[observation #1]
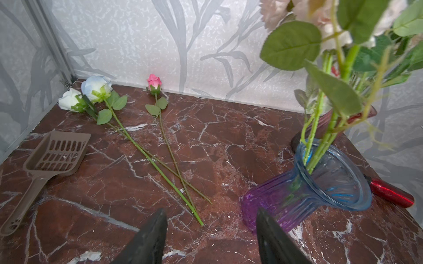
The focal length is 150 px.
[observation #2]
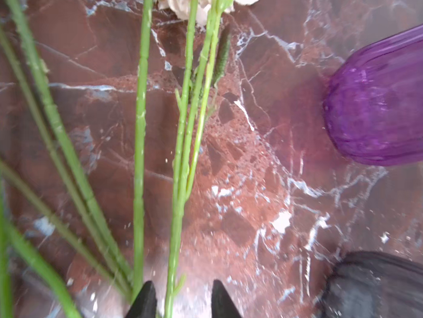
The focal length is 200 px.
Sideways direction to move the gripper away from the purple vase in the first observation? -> left
